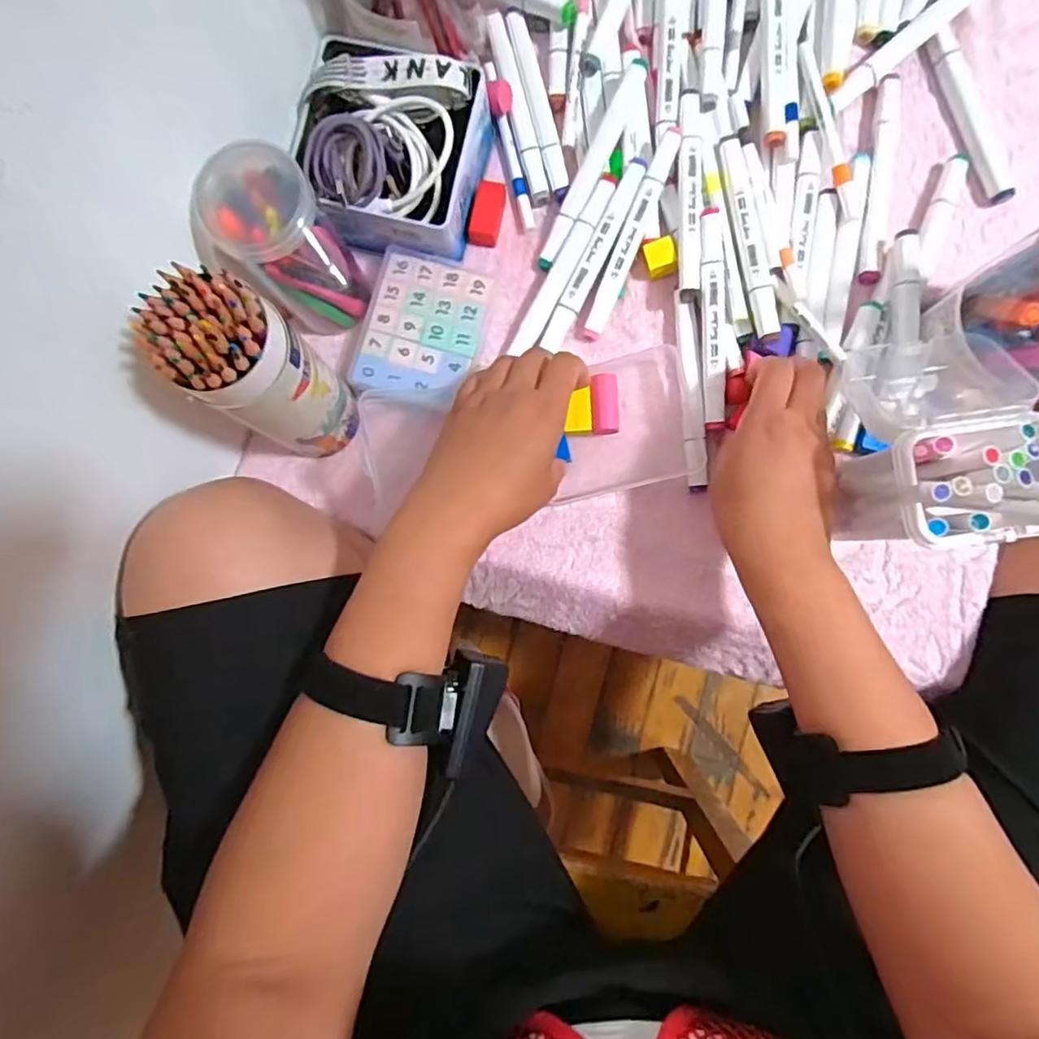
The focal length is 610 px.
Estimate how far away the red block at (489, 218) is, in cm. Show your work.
Opposite edges: (494, 181), (479, 247)
Real size ≈ 5.1 cm
Size in the image = sqrt((494 - 479)^2 + (247 - 181)^2) = 68 px
Distance from the camera = focal length * real size / size in the image = 610 * 5.1 / 68 = 45.8 cm
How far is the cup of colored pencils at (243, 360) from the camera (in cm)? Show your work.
Opposite edges: (140, 293), (350, 442)
Real size ≈ 15.5 cm
Size in the image = sqrt((350 - 140)^2 + (442 - 293)^2) = 257 px
Distance from the camera = focal length * real size / size in the image = 610 * 15.5 / 257 = 36.8 cm
